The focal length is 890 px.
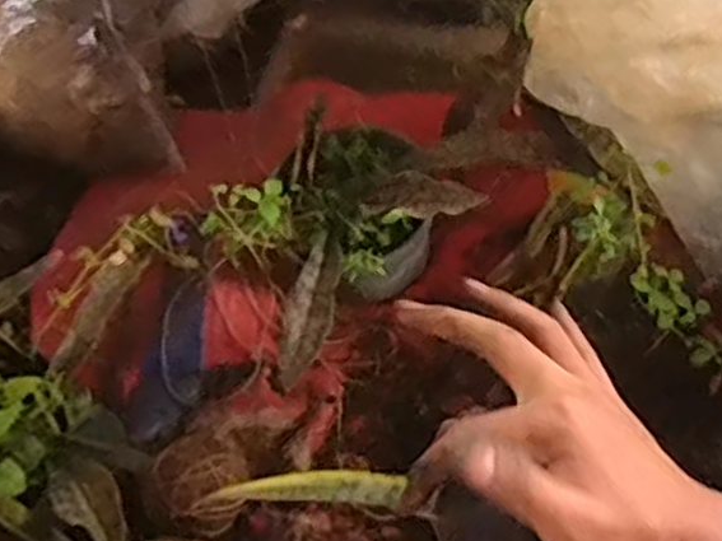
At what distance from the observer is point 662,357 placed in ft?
2.279

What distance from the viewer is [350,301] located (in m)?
0.783

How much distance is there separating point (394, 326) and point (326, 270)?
114 millimetres

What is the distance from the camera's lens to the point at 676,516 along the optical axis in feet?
1.122

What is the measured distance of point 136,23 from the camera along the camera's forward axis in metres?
0.873

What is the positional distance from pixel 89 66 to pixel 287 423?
0.373 metres

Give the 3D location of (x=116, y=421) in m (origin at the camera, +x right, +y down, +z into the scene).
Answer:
(-0.189, 0.119, 0.772)

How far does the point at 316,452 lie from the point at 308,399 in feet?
0.142

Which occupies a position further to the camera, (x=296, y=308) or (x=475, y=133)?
(x=475, y=133)

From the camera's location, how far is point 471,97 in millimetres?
717

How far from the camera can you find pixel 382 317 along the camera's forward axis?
762 millimetres

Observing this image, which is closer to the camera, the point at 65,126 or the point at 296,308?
the point at 296,308

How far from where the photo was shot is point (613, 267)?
2.395 feet

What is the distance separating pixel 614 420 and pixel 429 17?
0.613 m

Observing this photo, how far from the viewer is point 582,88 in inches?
23.22

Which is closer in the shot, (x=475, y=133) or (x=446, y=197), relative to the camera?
(x=446, y=197)

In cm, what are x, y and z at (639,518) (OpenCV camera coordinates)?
(10.7, 9.6, 33.7)

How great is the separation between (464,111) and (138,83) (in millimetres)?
326

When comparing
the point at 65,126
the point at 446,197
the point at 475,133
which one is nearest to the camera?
the point at 446,197

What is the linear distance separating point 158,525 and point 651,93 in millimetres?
449

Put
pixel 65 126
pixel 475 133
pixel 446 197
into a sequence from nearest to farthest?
pixel 446 197
pixel 475 133
pixel 65 126

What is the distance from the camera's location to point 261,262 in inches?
26.73

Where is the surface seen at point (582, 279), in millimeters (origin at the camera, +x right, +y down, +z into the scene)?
(188, 8, 737)
